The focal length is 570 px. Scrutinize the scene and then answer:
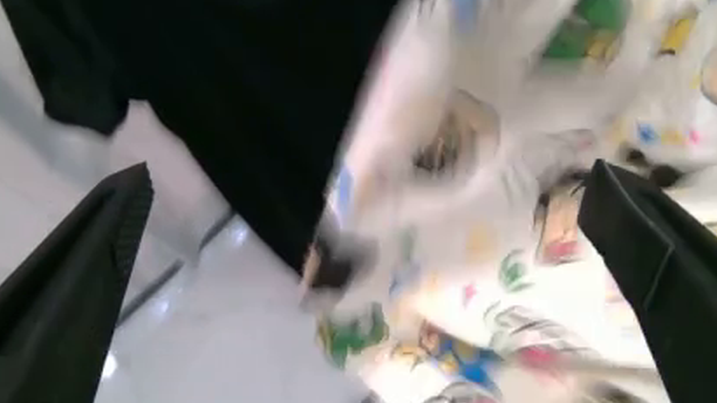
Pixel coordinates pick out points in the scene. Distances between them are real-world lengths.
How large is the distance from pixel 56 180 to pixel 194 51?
92.2 centimetres

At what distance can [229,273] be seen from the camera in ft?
5.007

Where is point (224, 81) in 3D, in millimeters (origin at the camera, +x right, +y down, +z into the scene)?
(-138, -124, 576)

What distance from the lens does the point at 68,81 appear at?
2.001ft

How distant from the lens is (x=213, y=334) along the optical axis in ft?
4.676

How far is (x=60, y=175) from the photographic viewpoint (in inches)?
50.71

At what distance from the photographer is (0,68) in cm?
111.5

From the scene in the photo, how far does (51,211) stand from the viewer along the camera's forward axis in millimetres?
1313

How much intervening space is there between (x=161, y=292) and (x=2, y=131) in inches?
24.01

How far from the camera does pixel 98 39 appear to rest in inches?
21.80

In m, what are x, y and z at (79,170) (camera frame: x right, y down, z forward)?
(-0.667, -0.075, 1.311)

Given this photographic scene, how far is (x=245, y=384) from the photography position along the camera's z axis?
1303 millimetres

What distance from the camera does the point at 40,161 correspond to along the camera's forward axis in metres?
1.246

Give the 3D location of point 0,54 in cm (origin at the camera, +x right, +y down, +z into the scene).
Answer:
(-73.1, -30.0, 110.3)
